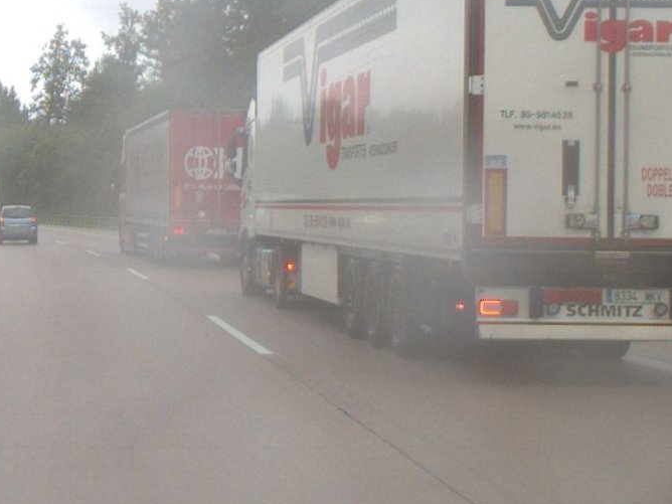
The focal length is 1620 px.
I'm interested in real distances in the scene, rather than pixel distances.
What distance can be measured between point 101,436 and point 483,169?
4517mm

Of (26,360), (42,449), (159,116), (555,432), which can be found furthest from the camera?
(159,116)

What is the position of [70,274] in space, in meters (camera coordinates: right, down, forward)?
(-6.69, 0.55, 40.83)

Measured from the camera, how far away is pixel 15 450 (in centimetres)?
1030

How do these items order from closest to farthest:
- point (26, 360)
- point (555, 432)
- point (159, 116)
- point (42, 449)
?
point (42, 449) < point (555, 432) < point (26, 360) < point (159, 116)

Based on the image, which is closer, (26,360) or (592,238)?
(592,238)

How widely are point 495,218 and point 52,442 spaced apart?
479cm

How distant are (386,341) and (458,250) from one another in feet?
3.70

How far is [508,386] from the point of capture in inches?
545

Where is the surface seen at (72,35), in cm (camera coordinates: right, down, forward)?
(-661, -520, 4047)

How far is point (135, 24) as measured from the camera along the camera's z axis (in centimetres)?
4087

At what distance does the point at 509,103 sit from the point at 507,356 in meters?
2.00

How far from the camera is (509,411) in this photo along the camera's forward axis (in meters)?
13.8

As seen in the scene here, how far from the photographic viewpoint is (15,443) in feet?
34.7

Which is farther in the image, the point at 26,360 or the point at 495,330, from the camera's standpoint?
the point at 26,360

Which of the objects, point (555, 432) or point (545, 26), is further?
point (545, 26)

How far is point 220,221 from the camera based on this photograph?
41411 millimetres

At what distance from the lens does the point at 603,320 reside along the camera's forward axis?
46.2 feet

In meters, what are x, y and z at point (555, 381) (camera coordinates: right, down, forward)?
(1.80, 1.02, 13.92)

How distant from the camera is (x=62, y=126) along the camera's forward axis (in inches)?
1607

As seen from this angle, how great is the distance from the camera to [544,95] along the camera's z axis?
13.9 m

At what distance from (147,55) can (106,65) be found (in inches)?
42.1

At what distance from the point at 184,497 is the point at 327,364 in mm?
5208
